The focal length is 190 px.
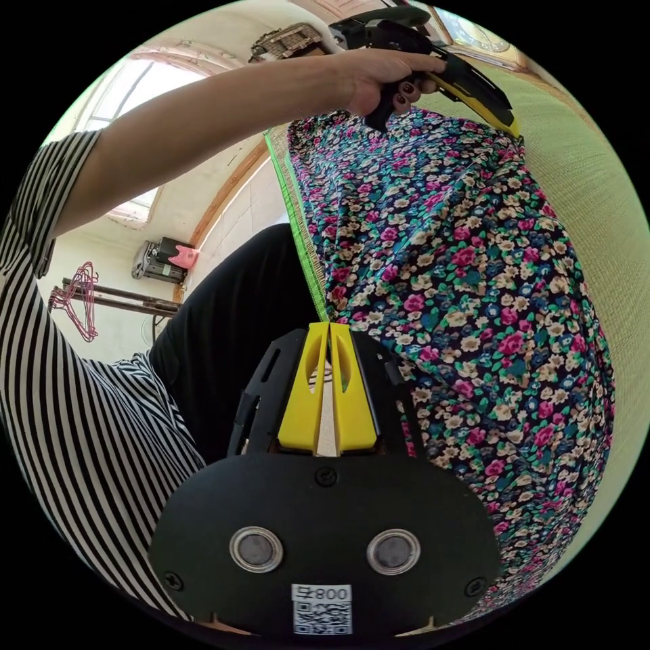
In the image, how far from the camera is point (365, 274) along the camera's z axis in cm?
18.4

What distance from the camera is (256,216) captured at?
5.041 feet

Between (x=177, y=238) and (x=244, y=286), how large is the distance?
3.805 metres

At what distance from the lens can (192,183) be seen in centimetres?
181.3

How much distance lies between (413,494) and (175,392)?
0.326m

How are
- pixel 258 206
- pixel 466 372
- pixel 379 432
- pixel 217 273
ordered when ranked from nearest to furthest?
pixel 379 432 → pixel 466 372 → pixel 217 273 → pixel 258 206

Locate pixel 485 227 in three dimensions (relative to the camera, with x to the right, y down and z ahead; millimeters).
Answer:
(142, -94, 122)

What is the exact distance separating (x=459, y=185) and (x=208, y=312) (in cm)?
35.9

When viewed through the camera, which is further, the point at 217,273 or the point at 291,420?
the point at 217,273

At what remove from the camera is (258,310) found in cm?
28.3

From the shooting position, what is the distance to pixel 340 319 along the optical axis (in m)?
0.198

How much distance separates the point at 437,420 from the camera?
0.139m

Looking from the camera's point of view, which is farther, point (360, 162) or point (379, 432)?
point (360, 162)

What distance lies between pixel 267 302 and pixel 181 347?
15.8 cm

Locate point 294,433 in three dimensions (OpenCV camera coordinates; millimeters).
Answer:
(-12, 36, 62)

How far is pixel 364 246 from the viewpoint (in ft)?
0.615

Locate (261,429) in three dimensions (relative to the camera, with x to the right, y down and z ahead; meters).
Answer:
(-0.024, 0.035, 0.062)

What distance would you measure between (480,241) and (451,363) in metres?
0.111

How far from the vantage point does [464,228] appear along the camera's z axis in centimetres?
13.2

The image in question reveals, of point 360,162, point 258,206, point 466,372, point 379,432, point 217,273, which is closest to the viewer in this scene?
point 379,432

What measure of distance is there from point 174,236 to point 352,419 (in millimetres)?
4036

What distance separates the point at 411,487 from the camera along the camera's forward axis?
0.041 meters

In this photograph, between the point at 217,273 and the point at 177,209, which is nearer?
the point at 217,273
